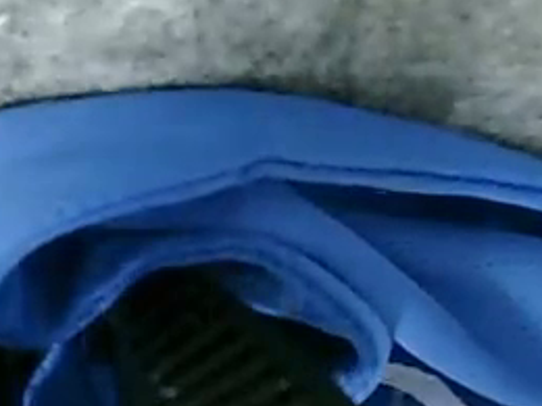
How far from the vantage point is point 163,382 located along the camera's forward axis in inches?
3.95

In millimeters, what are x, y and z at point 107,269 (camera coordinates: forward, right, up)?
(111, -19, -8)

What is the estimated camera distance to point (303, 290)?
0.12 meters

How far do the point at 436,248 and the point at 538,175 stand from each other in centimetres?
1.6

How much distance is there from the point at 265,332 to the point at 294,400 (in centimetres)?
1.1

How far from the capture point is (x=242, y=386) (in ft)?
0.33

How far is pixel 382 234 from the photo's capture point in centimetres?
13.4

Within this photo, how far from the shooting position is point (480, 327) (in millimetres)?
139

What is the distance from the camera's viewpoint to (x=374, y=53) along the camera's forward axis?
0.12 meters

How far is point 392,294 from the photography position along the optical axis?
12.8 centimetres

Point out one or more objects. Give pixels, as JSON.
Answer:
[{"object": "blue shirt", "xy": [138, 157]}]

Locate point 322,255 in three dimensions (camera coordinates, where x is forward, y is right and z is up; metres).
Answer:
(0.121, 0.006, -0.006)

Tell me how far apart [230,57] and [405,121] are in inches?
0.98

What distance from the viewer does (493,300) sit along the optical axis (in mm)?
139

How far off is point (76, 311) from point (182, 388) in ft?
0.06
